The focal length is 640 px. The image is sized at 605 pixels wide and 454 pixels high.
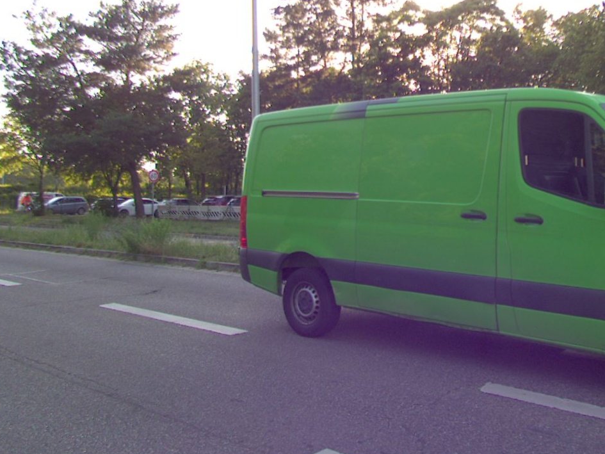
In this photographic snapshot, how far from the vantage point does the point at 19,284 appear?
11.7 meters

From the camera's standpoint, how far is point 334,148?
6.29 meters

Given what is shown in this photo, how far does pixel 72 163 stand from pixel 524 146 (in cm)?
3556

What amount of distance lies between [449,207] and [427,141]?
2.03 feet

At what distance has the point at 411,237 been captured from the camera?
5540 mm

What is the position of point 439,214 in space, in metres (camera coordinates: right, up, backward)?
(1.17, 0.10, -5.35)

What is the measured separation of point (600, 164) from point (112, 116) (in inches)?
1387

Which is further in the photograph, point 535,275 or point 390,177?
point 390,177

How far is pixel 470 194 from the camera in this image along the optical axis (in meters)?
5.09

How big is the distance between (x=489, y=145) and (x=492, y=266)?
107cm

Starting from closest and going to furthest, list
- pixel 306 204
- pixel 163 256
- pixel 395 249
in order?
pixel 395 249, pixel 306 204, pixel 163 256

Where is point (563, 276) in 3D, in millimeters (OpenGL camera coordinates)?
(1910, -354, -4515)

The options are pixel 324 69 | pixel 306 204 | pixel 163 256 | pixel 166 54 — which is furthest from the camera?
pixel 324 69

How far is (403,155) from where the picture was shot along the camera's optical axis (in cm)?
566

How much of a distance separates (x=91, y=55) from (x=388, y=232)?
3832cm

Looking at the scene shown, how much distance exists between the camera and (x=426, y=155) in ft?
17.9

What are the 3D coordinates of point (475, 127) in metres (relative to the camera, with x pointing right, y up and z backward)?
(1.41, 0.78, -5.06)

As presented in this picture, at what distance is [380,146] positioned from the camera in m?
5.86

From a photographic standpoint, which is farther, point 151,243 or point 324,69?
point 324,69

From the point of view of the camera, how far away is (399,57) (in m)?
44.0

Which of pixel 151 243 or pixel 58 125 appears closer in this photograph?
pixel 151 243

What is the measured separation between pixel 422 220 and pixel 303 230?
4.93 feet

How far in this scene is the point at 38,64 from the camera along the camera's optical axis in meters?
37.9
